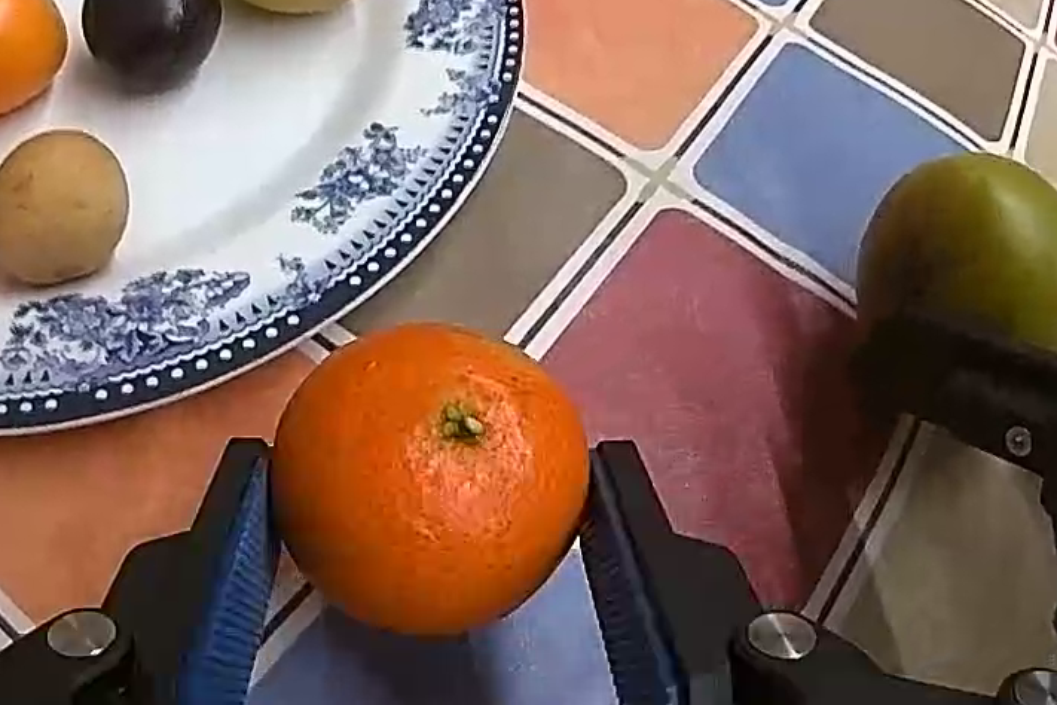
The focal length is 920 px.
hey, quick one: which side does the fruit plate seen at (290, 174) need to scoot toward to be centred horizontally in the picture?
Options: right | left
right
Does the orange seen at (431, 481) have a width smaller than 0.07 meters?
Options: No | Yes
Yes
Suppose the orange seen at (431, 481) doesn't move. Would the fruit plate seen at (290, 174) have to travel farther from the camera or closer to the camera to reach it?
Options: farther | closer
closer
